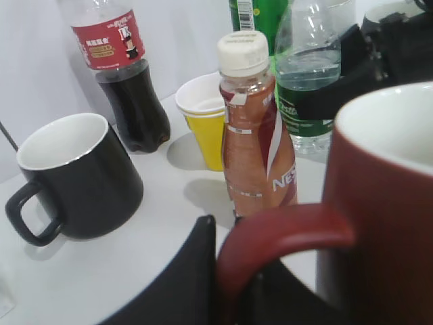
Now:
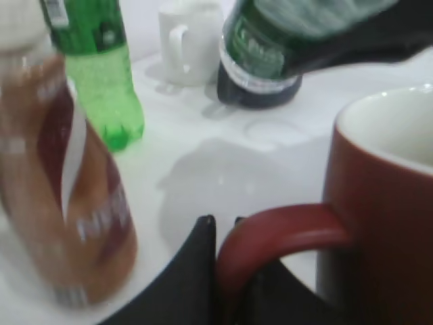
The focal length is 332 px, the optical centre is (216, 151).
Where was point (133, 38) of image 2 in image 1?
hidden
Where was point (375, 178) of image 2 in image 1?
on the gripper
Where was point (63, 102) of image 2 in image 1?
[273, 103]
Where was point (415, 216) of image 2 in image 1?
on the gripper
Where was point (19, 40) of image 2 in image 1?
[259, 68]
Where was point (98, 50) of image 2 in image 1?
hidden
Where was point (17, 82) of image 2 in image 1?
[255, 93]
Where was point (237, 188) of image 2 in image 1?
hidden
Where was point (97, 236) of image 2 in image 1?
[282, 190]
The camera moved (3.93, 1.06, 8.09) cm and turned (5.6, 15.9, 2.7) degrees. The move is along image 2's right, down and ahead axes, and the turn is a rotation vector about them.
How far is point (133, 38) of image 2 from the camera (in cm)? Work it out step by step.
Same point in image 1: hidden, so can't triangulate
Estimated depth ≈ 50.1 cm
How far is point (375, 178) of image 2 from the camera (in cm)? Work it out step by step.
Same point in image 1: it moves with the camera, so can't triangulate
Estimated depth ≈ 6.8 cm
